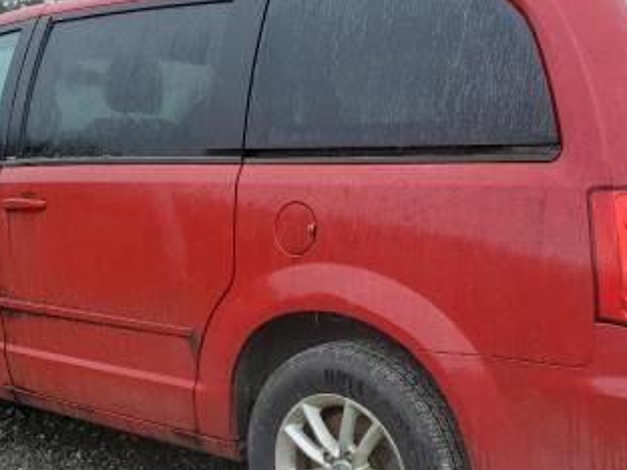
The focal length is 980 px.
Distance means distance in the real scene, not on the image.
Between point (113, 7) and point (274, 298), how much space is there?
135 cm

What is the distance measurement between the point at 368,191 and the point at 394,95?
0.91 ft

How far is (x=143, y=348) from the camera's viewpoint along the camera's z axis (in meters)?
3.24

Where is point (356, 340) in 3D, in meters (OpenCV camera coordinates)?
(0.12, 0.30, 2.74)

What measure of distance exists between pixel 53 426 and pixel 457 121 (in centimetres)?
257

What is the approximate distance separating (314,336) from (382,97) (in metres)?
0.72

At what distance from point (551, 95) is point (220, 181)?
41.2 inches

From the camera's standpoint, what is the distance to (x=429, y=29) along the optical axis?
2.69 metres

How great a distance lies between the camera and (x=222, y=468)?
377 centimetres

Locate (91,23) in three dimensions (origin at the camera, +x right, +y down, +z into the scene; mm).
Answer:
(-794, -754, 3613)

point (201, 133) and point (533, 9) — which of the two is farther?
point (201, 133)

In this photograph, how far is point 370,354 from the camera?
105 inches

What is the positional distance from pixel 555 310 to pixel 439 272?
326mm

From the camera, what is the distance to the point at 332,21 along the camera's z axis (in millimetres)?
2903

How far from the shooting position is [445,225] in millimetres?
2487

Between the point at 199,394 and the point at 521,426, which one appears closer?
the point at 521,426

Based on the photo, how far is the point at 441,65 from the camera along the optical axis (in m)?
2.62

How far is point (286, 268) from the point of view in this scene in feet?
9.19

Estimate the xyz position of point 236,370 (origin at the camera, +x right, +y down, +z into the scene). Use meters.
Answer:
(-0.24, 0.42, 2.99)

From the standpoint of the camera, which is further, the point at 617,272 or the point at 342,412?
the point at 342,412

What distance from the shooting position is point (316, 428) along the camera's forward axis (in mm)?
2804
